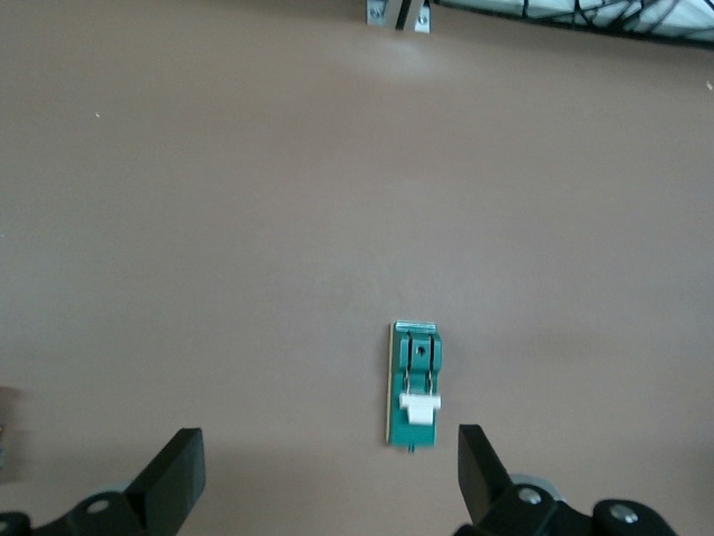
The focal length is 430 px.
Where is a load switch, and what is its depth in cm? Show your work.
Pixel: (415, 383)
Edges: (389, 385), (438, 387)
Span in pixels = √((438 - 389)² + (387 - 385)²) = 49 px
Actual span ≈ 4.7 cm
Depth = focal length × actual span / span in pixels = 430 × 4.7 / 49 = 41.2 cm
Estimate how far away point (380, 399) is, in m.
0.44
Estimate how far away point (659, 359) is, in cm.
48.9
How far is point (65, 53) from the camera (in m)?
0.46
